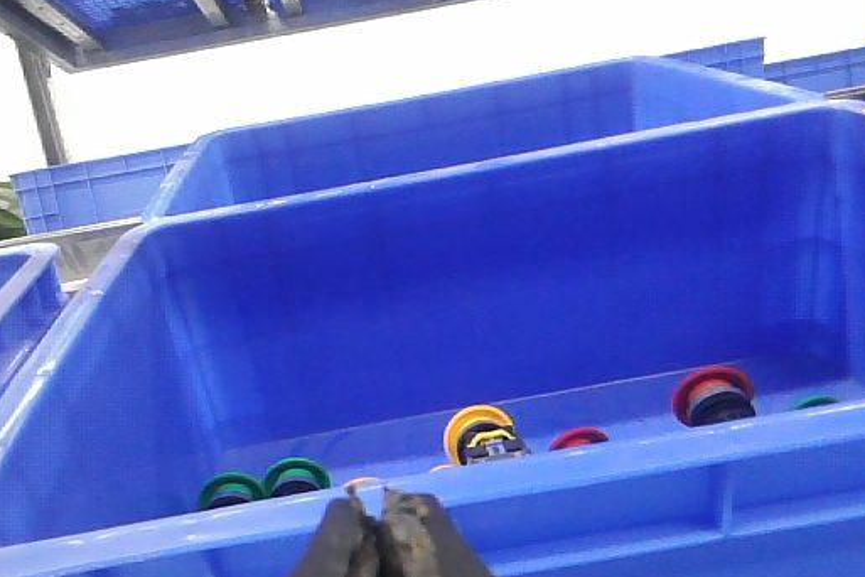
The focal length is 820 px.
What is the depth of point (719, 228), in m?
0.51
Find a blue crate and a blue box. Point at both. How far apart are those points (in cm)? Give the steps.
Blue crate: pixel (329, 150), depth ≈ 80.2 cm
Blue box: pixel (553, 285), depth ≈ 52.0 cm
Offset in the image plane ≈ 22.2 cm
Depth offset = 80.2 - 52.0 = 28.2 cm
Distance = √(offset in the image plane² + depth offset²) = √(22.2² + 28.2²) = 35.9 cm
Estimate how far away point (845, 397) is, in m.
0.49
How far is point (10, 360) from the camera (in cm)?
38.8
